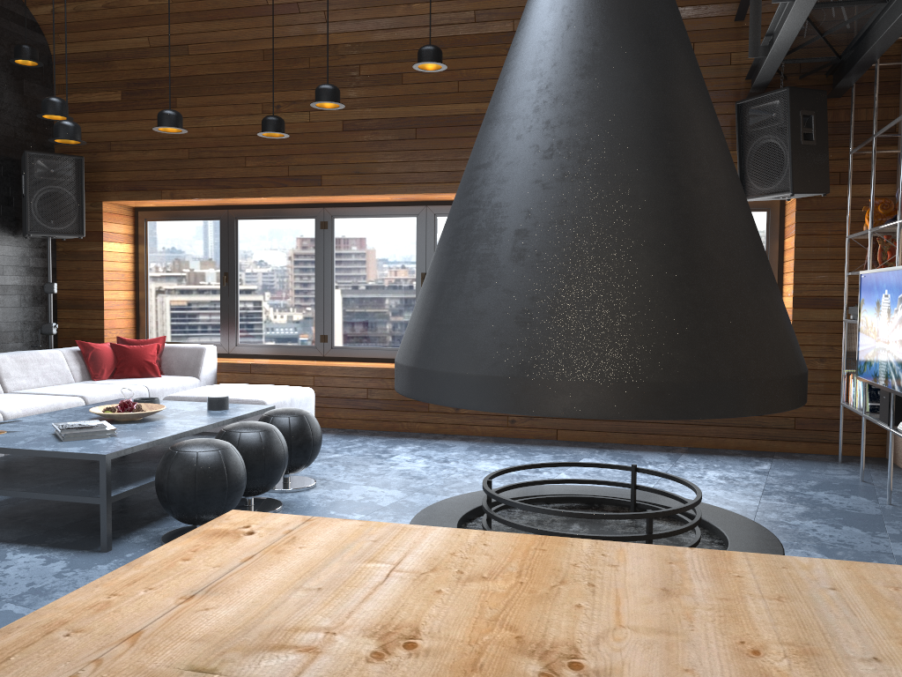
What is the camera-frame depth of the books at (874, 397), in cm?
493.5
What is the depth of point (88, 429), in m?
3.85
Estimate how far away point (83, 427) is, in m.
3.81
